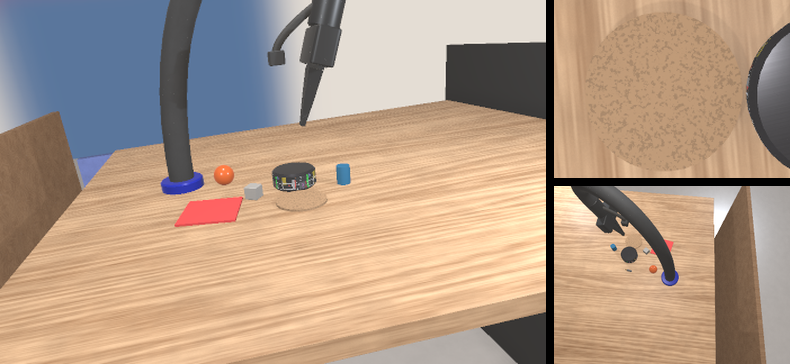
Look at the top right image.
Check whether the distance from the camera to the coaster at 664,91 is below 37 cm. Return a boolean. true
How far into the scene is the surface at 731,166, counting from the camera? 23.1 cm
Please give distance of the coaster at 664,91 from the surface at 751,141. 5.8 cm
At what distance from the camera does the surface at 753,161 appear? 22.9 cm
